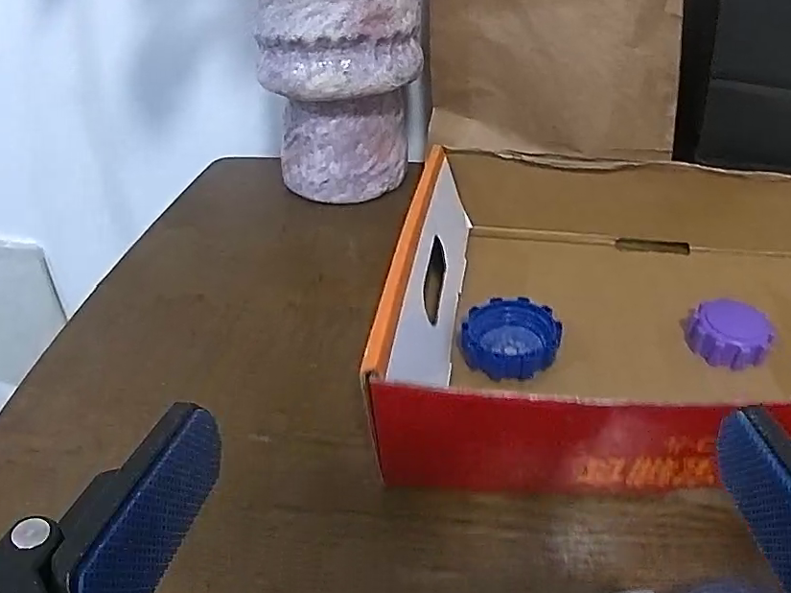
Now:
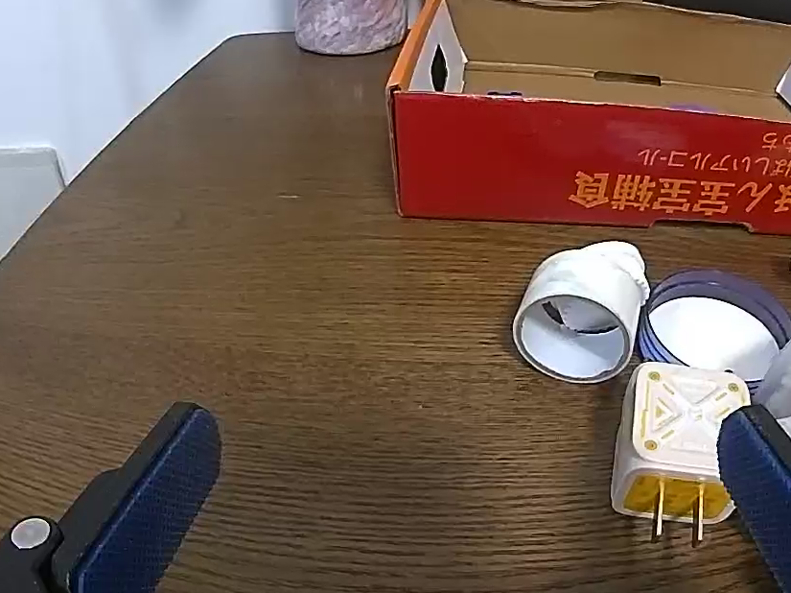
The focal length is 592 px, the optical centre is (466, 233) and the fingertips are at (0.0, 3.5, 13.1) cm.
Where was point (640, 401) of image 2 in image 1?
out of view
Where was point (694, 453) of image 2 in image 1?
out of view
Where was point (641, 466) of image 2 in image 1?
out of view
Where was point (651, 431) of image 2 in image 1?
out of view
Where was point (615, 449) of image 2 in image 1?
out of view
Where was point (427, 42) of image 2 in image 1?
[419, 250]
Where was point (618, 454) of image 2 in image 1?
out of view
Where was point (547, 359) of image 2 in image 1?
out of view
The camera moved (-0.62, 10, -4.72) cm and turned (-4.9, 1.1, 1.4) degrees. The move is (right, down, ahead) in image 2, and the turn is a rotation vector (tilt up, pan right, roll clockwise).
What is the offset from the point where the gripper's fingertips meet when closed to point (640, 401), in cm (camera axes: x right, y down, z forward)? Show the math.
In image 1: out of view, so can't triangulate
Depth by eye ≈ 16.9 cm
Right of the camera ≈ 5.3 cm
Down from the camera ≈ 5.1 cm
From the fingertips = (right, down, depth) - fingertips = (5.3, 5.1, 16.9) - (0.0, 3.5, 13.1) = (5.3, 1.6, 3.8) cm
Between the fingers? no
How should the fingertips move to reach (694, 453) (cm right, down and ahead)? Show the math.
In image 1: out of view, so can't triangulate
Depth by eye ≈ 15.3 cm
Right of the camera ≈ 6.6 cm
Down from the camera ≈ 6.3 cm
From the fingertips = (right, down, depth) - fingertips = (6.6, 6.3, 15.3) - (0.0, 3.5, 13.1) = (6.6, 2.8, 2.2) cm
Between the fingers? no
